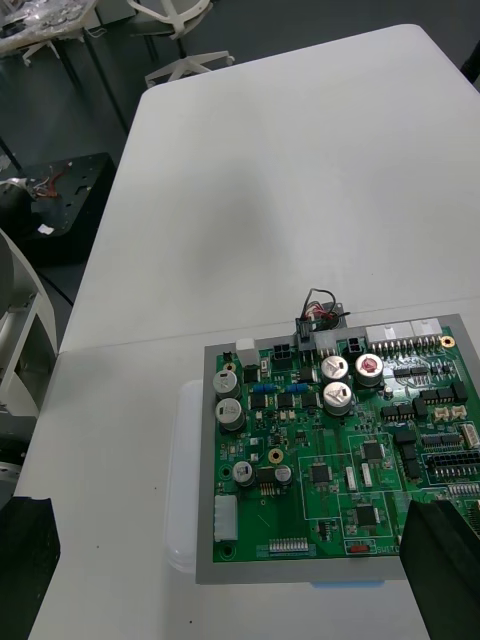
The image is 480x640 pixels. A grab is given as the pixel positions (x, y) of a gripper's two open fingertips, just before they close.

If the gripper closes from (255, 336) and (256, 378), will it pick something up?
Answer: Yes

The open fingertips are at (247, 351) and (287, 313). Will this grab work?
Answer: No

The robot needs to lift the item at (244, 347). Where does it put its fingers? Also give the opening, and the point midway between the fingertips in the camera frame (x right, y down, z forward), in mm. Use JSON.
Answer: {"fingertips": [[226, 377], [269, 337]], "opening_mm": 45, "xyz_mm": [10, 27, 294]}

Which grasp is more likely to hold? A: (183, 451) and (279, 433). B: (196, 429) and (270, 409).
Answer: B

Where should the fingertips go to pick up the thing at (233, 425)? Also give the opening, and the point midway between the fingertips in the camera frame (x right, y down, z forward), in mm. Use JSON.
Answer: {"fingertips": [[207, 416], [259, 417]], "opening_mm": 37, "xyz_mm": [-1, 66, 272]}

